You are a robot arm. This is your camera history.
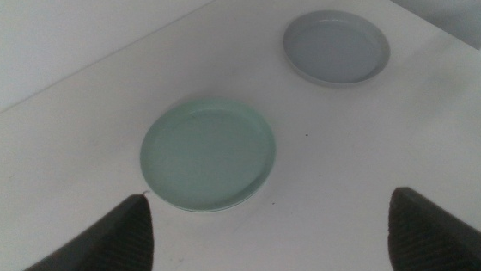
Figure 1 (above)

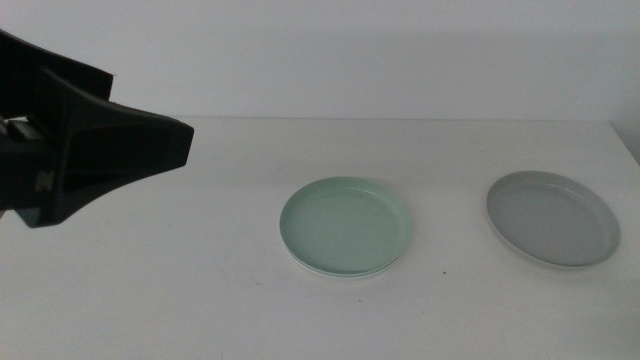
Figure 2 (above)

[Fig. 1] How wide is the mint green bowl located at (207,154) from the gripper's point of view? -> approximately 7.5 in
